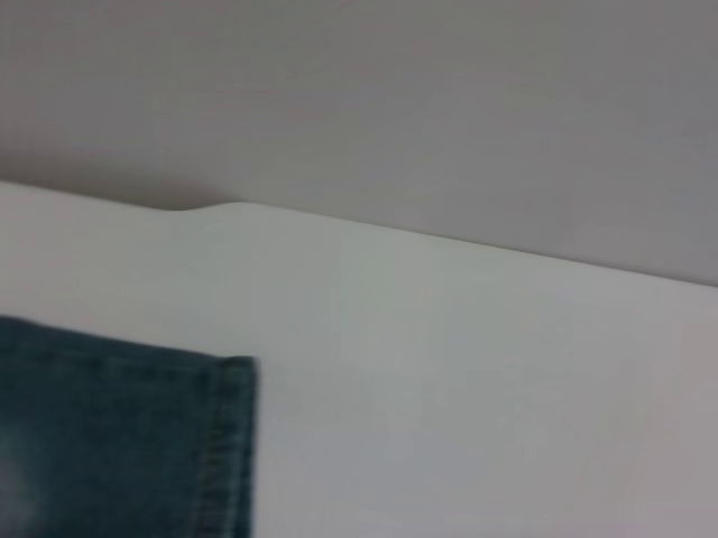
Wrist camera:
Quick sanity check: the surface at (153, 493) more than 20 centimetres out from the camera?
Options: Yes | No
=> Yes
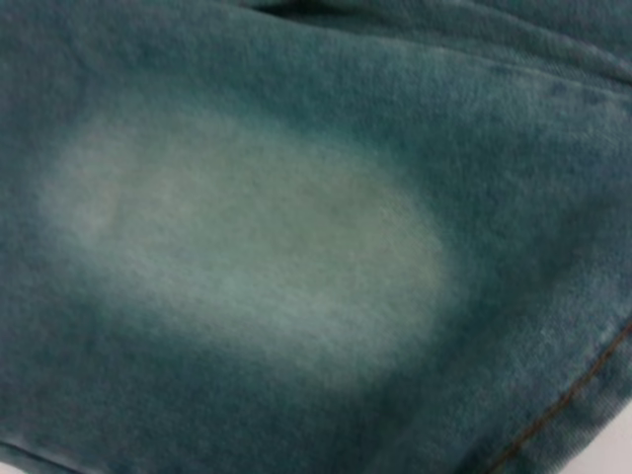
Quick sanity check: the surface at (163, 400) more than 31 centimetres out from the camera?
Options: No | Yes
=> No
